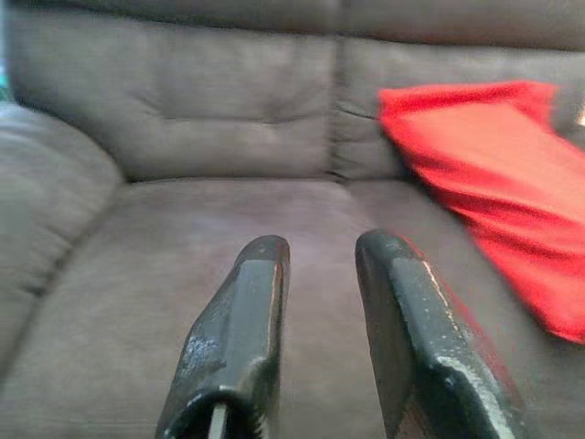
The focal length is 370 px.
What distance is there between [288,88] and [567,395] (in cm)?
69.9

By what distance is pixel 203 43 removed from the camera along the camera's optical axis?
0.761m

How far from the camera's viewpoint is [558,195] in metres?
0.546

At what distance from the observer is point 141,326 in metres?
0.407

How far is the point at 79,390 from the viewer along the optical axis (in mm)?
361

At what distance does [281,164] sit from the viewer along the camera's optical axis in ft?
2.655

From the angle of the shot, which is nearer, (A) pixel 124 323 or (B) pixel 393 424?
(B) pixel 393 424

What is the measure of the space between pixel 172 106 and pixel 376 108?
44.3 cm

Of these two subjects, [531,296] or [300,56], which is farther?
[300,56]

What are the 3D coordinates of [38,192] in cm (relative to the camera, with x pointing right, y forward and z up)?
(-34.0, 49.3, 2.4)

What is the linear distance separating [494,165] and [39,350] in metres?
0.691

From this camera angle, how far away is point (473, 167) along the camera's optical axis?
637 millimetres

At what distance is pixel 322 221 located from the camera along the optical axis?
60.7 centimetres

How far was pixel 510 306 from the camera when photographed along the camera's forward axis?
0.498 metres

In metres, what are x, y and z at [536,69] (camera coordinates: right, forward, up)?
(0.588, 0.883, 0.340)

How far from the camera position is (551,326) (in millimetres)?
445

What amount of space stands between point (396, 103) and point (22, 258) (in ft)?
2.405

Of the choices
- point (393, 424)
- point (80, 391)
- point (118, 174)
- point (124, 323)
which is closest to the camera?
point (393, 424)

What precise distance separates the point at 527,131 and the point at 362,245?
84.5 centimetres

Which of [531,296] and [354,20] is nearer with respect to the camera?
[531,296]

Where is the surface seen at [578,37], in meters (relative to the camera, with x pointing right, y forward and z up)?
(0.691, 0.890, 0.418)

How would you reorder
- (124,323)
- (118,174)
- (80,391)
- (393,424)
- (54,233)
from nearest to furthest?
1. (393,424)
2. (80,391)
3. (124,323)
4. (54,233)
5. (118,174)

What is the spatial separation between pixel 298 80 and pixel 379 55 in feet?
0.649
